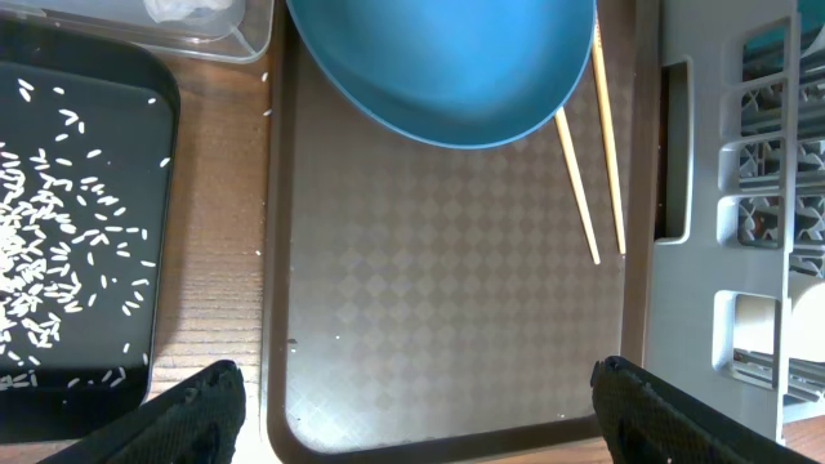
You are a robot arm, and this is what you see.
[request] Looking through the wrist camera, do I go up or down to face the black tray at (107, 72) head-on?
[reply] Up, as the camera sees it.
[request] gripper has to go right for the brown serving tray at (447, 313)?
[reply] yes
[request] left or right of the gripper, the black tray at (107, 72)?
[reply] I'm going with left.
[request] In gripper-forward terms, how far away is the black tray at (107, 72) from the tips? A rough figure will do.
[reply] 16 centimetres more.
